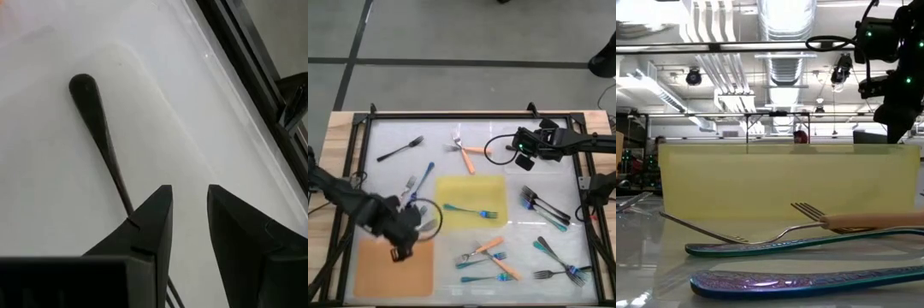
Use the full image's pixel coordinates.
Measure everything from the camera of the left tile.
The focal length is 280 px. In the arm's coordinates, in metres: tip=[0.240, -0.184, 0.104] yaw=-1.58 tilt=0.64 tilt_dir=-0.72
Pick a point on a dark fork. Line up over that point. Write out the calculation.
Dark fork: at (101, 138)
Going straight down, the gripper lands at: (120, 193)
Gap right in the picture ~ -0.015 m
Gap up in the picture ~ 0.041 m
Picture right, in the arm's axes = (cos(yaw), sin(yaw)) = (cos(-1.58), sin(-1.58)) = (-0.009, -1.000)
Picture up, in the arm's axes = (-sin(yaw), cos(yaw)) = (1.000, -0.009)
Move = gap right * picture right + gap up * picture up = -0.015 * (-0.009, -1.000) + 0.041 * (1.000, -0.009) = (0.041, 0.015) m
New position = tip + move = (0.240, -0.184) + (0.041, 0.015) = (0.281, -0.169) m
Distance to move = sqrt(0.041**2 + 0.015**2) = 0.044 m
Already lined up (within 0.02 m)? 0.044 >= 0.02, so no
